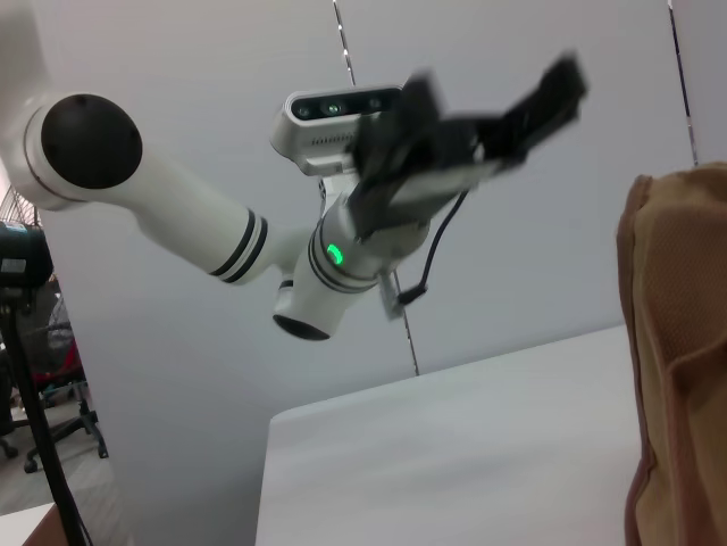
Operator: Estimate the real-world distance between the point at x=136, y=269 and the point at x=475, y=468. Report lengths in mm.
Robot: The real-world distance between the point at x=136, y=269 and the point at x=475, y=468 is approximately 477 mm.
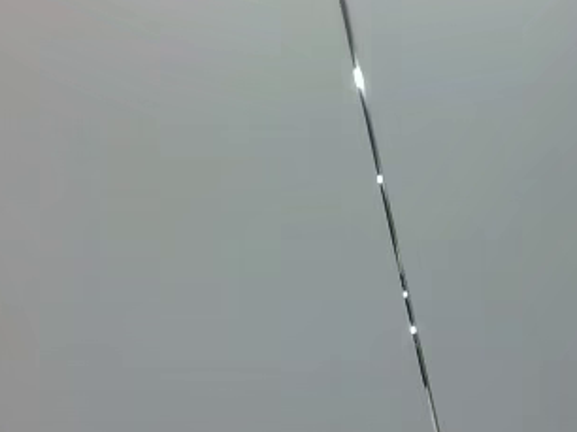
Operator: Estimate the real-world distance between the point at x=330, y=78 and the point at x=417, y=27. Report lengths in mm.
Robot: The real-world distance between the point at x=330, y=78 and the point at x=417, y=27 is approximately 94 mm.
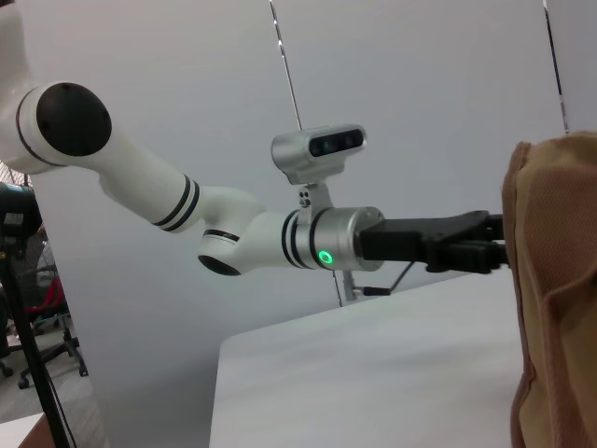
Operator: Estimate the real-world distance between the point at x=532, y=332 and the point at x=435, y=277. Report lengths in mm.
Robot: The real-world distance between the point at x=532, y=332 and the point at x=435, y=277 is approximately 561 mm.
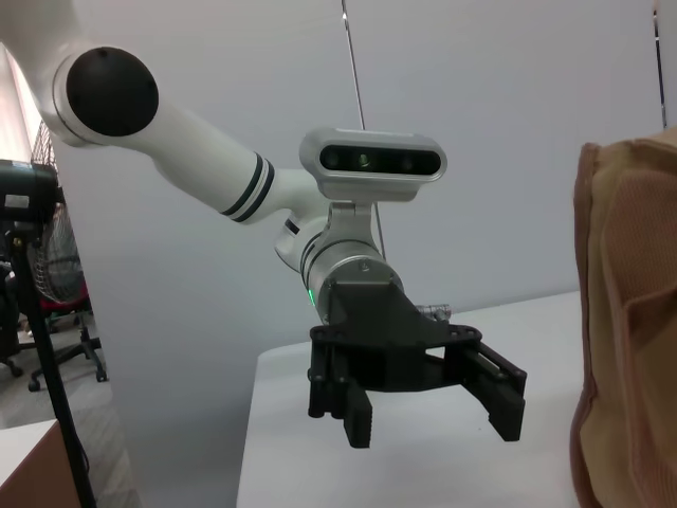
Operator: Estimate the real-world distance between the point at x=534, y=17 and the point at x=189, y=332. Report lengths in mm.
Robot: The real-world distance between the point at x=534, y=17 and the point at x=189, y=332 is approximately 623 mm.
